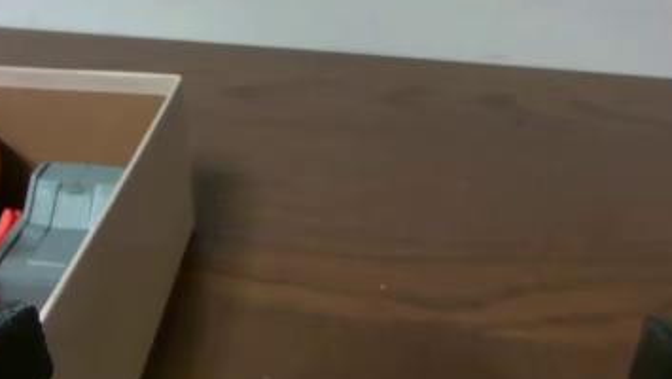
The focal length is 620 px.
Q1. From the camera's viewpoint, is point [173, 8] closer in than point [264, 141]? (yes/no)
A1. No

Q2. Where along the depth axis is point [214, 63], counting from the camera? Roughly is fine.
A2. Approx. 575 millimeters

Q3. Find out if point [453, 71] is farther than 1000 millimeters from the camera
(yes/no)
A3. No

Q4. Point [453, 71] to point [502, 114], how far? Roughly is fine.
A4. Approx. 88 millimeters

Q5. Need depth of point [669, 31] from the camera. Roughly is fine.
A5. Approx. 560 millimeters

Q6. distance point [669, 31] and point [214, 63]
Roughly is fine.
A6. Approx. 426 millimeters

